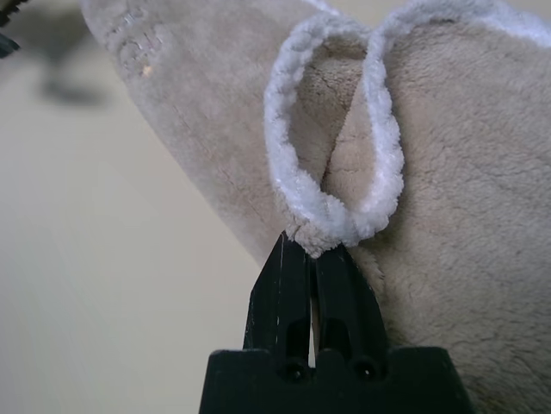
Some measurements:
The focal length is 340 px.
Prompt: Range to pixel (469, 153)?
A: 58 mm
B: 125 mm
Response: B

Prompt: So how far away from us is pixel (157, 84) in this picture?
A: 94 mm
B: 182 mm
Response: B

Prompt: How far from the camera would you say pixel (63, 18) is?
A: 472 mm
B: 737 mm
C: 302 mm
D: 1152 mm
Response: C

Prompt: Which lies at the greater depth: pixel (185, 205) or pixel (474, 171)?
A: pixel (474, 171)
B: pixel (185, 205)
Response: B

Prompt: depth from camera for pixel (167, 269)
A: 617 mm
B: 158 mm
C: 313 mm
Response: B

